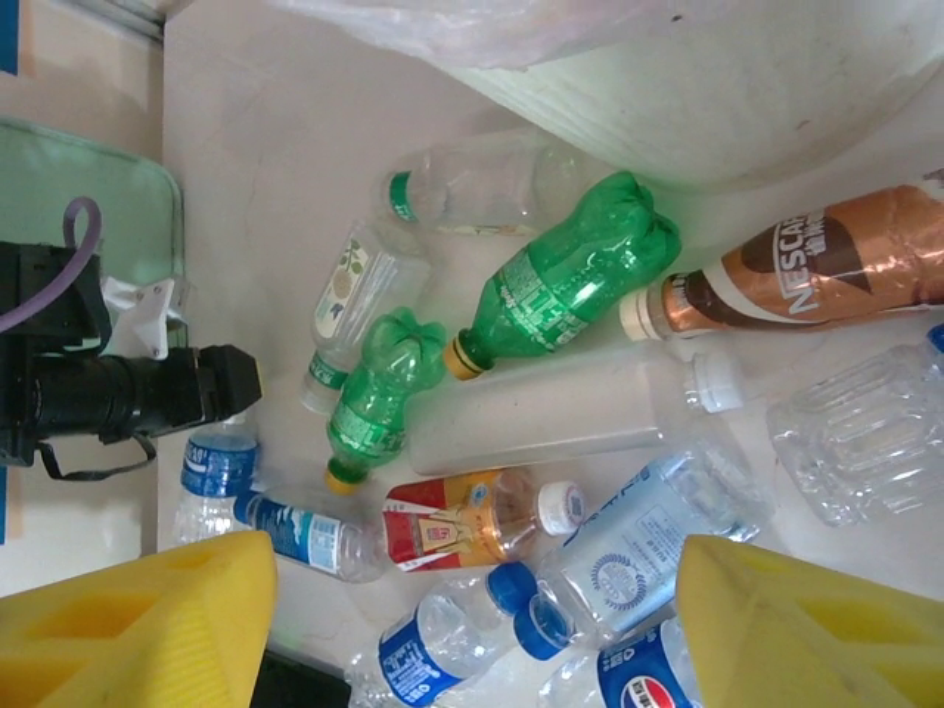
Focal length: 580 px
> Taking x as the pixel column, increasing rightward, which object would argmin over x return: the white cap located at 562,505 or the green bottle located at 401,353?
the green bottle
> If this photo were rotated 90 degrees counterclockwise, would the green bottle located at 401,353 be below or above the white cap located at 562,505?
below
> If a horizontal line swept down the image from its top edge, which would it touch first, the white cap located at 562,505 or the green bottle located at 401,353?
the green bottle
